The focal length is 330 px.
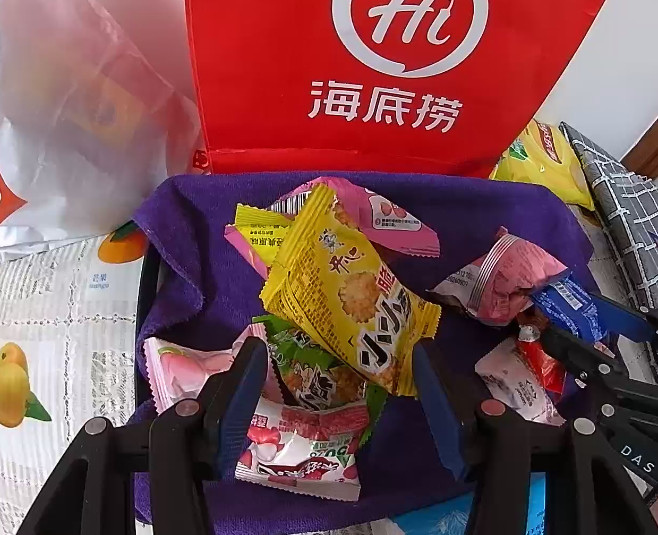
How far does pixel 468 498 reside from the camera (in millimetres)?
121

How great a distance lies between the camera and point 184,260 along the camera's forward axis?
0.19 metres

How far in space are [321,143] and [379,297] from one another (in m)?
0.12

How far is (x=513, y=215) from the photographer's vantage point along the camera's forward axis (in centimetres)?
25.7

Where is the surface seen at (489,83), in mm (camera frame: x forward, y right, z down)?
(161, 98, -114)

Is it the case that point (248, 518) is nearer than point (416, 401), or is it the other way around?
point (248, 518)

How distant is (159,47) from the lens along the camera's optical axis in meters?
0.19

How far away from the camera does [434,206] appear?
9.65 inches

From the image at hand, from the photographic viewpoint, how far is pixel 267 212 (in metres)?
0.14

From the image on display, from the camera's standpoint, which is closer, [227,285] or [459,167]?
[227,285]

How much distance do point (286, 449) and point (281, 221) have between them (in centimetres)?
10.1

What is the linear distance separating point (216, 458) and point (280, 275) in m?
0.09

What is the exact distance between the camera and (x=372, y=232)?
16.3cm

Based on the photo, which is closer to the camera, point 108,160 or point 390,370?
point 390,370

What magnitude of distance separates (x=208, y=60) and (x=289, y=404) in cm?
17.5

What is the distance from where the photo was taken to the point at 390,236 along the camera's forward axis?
0.544ft

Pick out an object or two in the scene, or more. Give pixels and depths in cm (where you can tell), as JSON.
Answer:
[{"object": "white plastic bag", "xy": [27, 105]}, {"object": "yellow cracker packet", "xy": [351, 296], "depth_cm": 12.3}, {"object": "purple cloth", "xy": [197, 264], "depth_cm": 19.4}, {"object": "tall red paper bag", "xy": [399, 25], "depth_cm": 13.0}, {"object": "fruit-print tablecloth", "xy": [27, 317]}, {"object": "green packet", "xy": [314, 376], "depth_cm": 13.9}]

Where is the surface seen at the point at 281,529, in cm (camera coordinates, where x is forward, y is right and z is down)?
(11.4, -2.3, 12.1)
